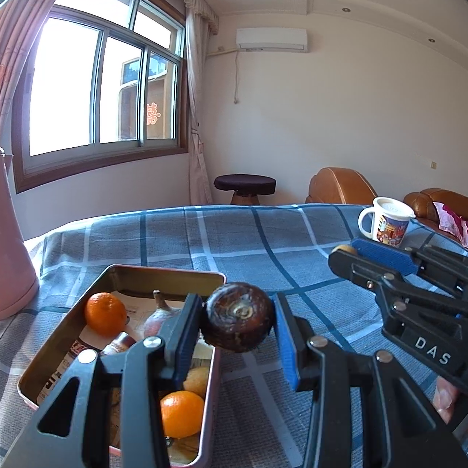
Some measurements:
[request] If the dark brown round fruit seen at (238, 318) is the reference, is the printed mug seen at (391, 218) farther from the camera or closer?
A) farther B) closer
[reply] A)
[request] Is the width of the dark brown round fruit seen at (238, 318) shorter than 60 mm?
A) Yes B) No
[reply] A)
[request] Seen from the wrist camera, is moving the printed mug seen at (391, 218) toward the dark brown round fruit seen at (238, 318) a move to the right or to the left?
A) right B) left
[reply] B)
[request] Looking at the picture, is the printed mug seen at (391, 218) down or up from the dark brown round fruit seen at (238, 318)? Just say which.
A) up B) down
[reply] A)
